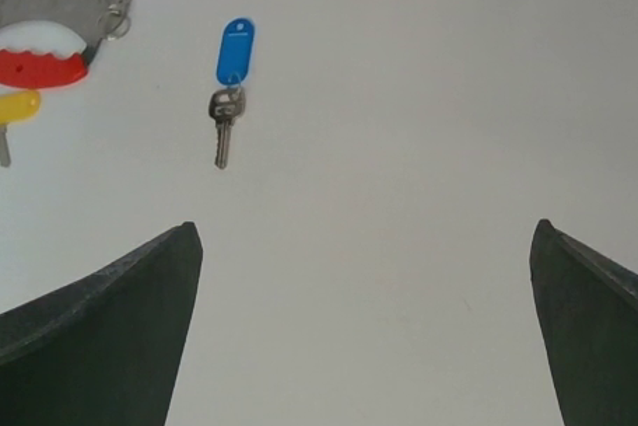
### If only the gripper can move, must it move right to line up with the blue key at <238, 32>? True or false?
False.

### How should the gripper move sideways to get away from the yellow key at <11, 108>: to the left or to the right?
Right.

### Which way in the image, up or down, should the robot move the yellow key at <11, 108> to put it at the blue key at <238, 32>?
Up.

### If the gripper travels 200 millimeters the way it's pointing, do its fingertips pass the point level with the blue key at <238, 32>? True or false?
False.

